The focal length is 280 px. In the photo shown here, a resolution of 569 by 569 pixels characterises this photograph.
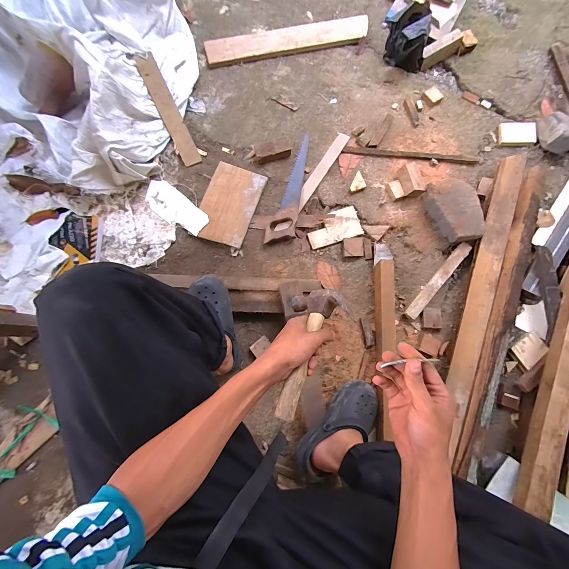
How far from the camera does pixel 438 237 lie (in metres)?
0.885

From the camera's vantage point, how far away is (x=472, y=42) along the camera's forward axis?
1.045 metres

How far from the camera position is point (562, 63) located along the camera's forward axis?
3.372 feet

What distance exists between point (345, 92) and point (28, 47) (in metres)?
1.040

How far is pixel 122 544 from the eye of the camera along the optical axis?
268 millimetres

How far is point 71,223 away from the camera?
2.840 feet

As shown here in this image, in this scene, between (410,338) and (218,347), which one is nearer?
(218,347)

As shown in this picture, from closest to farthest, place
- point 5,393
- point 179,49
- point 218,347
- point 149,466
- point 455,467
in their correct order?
point 149,466
point 218,347
point 455,467
point 5,393
point 179,49

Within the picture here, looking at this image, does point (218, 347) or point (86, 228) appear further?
point (86, 228)

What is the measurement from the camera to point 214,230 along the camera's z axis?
34.52 inches

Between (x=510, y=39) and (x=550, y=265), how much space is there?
3.113 ft

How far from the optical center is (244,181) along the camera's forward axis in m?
0.905

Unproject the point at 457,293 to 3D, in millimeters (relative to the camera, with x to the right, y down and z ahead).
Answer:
(541, 29, 863)

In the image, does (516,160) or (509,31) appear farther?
(509,31)

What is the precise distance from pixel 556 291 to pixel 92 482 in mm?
1117

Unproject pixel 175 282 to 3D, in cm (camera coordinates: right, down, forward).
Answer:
(-31.2, -0.6, 79.3)

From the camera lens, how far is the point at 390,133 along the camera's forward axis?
3.159 feet

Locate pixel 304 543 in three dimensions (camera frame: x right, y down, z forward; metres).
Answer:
(0.026, 0.329, 0.350)

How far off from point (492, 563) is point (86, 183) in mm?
1170

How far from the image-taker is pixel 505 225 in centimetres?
85.4

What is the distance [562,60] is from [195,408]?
167.0cm

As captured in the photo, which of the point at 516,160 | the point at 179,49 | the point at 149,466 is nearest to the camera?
the point at 149,466

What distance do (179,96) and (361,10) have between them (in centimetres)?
80.4
